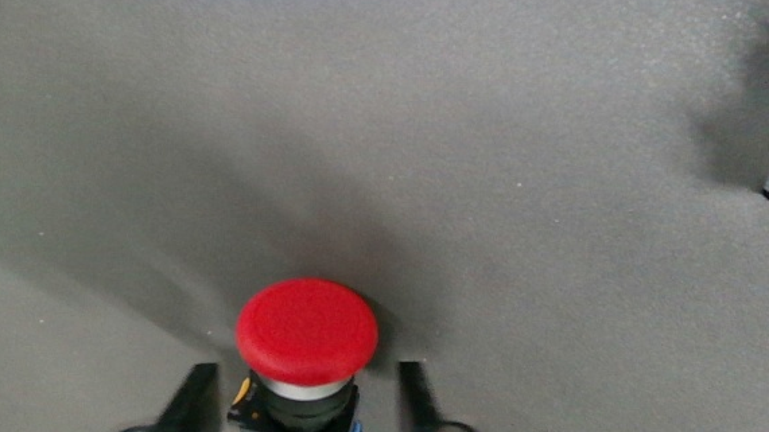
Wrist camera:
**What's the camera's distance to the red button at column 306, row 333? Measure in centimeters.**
13.8 cm

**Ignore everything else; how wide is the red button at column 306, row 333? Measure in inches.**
1.5 in

